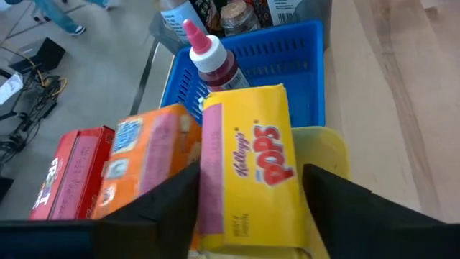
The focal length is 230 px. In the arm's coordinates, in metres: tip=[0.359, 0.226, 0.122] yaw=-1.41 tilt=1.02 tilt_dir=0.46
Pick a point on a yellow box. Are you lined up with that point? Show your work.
Yellow box: at (251, 215)
Where the gripper would land if lowered straight down: (253, 172)
Error right in the image ≈ 0.005 m
Error up in the image ≈ -0.024 m
Image right, in the arm's axes = (cos(yaw), sin(yaw)) = (cos(-1.41), sin(-1.41)) = (0.160, -0.987)
Image up, in the arm's axes = (-sin(yaw), cos(yaw)) = (0.987, 0.160)
Move = error right * image right + error up * image up = 0.005 * (0.160, -0.987) + (-0.024) * (0.987, 0.160) = (-0.023, -0.009) m
Target = tip + move = (0.359, 0.226) + (-0.023, -0.009) = (0.336, 0.217) m
Distance to move = sqrt((-0.023)^2 + (-0.009)^2) = 0.025 m
Lined up (within 0.02 m)? 0.025 >= 0.02, so no
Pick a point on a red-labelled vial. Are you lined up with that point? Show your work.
Red-labelled vial: at (221, 75)
Where the gripper would land if lowered straight down: (253, 172)
Error right in the image ≈ -0.030 m
Error up in the image ≈ 0.098 m
Image right, in the arm's axes = (cos(yaw), sin(yaw)) = (cos(-1.41), sin(-1.41)) = (0.160, -0.987)
Image up, in the arm's axes = (-sin(yaw), cos(yaw)) = (0.987, 0.160)
Move = error right * image right + error up * image up = -0.030 * (0.160, -0.987) + 0.098 * (0.987, 0.160) = (0.092, 0.045) m
Target = tip + move = (0.359, 0.226) + (0.092, 0.045) = (0.451, 0.271) m
Distance to move = sqrt(0.092^2 + 0.045^2) = 0.102 m
Lined up (within 0.02 m)? 0.102 >= 0.02, so no
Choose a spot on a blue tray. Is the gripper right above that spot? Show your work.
Blue tray: at (278, 51)
Where the gripper would land if lowered straight down: (253, 172)
Error right in the image ≈ 0.013 m
Error up in the image ≈ 0.153 m
Image right, in the arm's axes = (cos(yaw), sin(yaw)) = (cos(-1.41), sin(-1.41)) = (0.160, -0.987)
Image up, in the arm's axes = (-sin(yaw), cos(yaw)) = (0.987, 0.160)
Move = error right * image right + error up * image up = 0.013 * (0.160, -0.987) + 0.153 * (0.987, 0.160) = (0.153, 0.012) m
Target = tip + move = (0.359, 0.226) + (0.153, 0.012) = (0.512, 0.238) m
Distance to move = sqrt(0.153^2 + 0.012^2) = 0.153 m
Lined up (within 0.02 m)? 0.153 >= 0.02, so no
